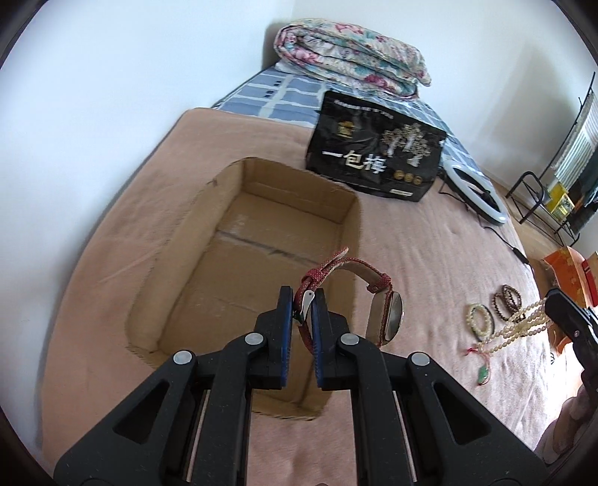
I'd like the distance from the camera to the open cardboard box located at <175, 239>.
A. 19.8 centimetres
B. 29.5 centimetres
A
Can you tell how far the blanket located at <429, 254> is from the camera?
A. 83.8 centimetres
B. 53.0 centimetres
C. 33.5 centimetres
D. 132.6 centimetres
C
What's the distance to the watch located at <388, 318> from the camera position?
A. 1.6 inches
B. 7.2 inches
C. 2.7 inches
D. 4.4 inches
D
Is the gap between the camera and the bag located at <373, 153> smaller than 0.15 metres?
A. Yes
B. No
B
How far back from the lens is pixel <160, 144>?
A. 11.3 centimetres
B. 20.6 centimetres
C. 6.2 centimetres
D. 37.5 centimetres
D
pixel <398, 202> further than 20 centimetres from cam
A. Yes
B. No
A
